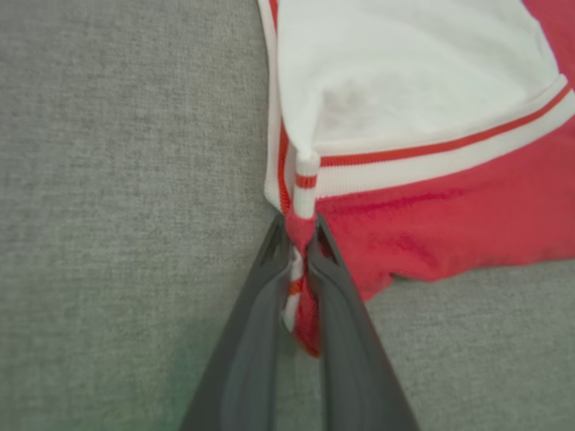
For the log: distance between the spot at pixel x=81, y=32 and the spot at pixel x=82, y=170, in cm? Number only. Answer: 5.2
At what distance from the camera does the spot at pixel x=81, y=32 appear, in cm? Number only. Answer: 9.5
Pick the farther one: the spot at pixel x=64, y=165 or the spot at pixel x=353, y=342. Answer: spot at pixel x=64, y=165
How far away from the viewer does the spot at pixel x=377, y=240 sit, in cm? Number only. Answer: 10.0
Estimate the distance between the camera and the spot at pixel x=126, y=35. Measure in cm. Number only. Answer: 9.8
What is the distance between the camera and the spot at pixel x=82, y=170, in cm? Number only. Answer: 8.5
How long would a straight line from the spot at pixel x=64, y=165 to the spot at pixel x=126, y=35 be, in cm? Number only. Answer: 5.1
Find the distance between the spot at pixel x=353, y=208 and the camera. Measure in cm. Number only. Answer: 10.3
